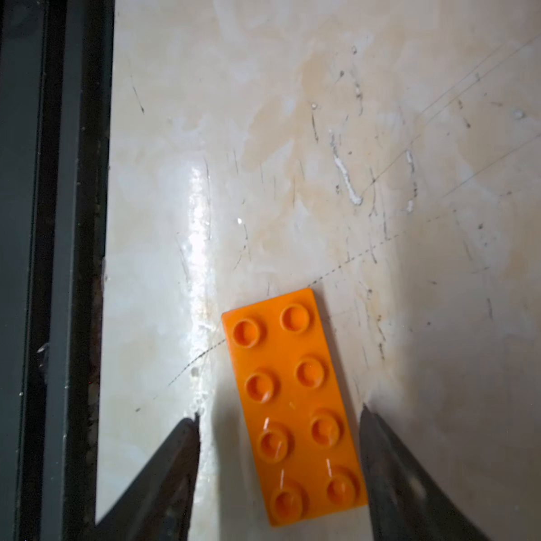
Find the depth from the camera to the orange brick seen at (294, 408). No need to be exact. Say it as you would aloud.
ten centimetres

